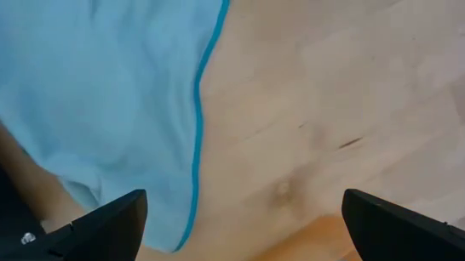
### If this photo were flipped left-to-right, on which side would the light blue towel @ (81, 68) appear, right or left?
right

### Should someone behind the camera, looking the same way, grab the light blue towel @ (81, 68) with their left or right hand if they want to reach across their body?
right

